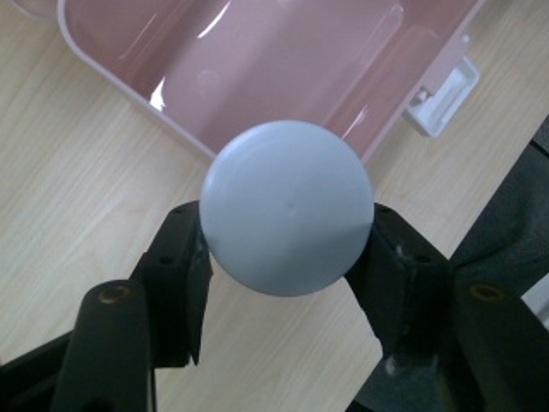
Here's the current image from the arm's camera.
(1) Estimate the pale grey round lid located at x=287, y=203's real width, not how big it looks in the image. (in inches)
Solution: approximately 1.6 in
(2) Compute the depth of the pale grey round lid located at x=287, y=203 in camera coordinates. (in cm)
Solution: approximately 8.5 cm
